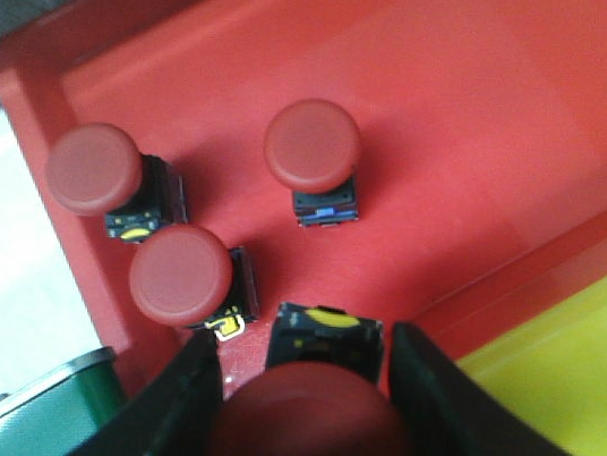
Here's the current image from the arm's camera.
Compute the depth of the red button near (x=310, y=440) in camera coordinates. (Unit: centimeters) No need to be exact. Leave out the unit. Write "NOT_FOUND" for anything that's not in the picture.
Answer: 9
